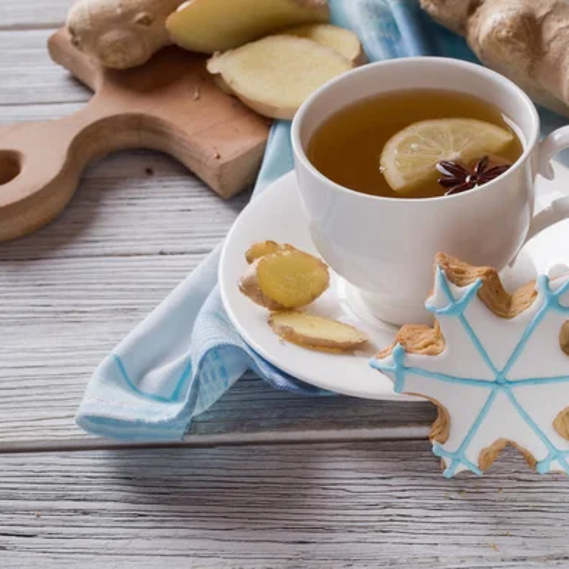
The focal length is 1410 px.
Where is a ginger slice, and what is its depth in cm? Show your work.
Position in the image: (277, 72)
Edge pixels: (209, 72), (351, 65)
Apparent size = √((351 - 209)² + (72 - 65)²) = 142 px
Actual size ≈ 6.4 cm
Depth = focal length × actual size / apparent size = 1410 × 6.4 / 142 = 63.5 cm
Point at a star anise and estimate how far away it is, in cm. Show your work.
Position in the image: (467, 177)
Edge pixels: (439, 178), (509, 166)
Apparent size = √((509 - 439)² + (178 - 166)²) = 71 px
Actual size ≈ 2.5 cm
Depth = focal length × actual size / apparent size = 1410 × 2.5 / 71 = 49.6 cm
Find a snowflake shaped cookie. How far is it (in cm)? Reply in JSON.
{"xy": [506, 369], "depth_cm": 46.3}
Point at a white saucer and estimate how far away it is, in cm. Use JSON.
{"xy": [346, 304], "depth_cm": 52.6}
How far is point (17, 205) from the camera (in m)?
0.587
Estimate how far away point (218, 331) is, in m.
0.513
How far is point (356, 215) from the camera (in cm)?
47.7
